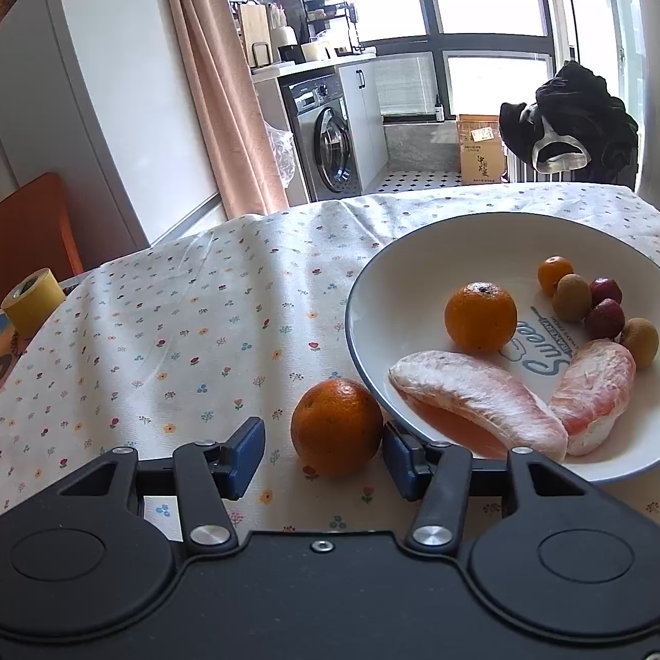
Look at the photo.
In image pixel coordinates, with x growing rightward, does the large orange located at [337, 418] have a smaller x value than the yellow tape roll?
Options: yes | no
no
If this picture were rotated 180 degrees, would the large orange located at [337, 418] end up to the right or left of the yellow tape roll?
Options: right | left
left
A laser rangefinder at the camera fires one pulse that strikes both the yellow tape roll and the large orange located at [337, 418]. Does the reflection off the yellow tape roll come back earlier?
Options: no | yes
no
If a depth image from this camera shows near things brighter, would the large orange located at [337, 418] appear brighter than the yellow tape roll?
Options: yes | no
yes
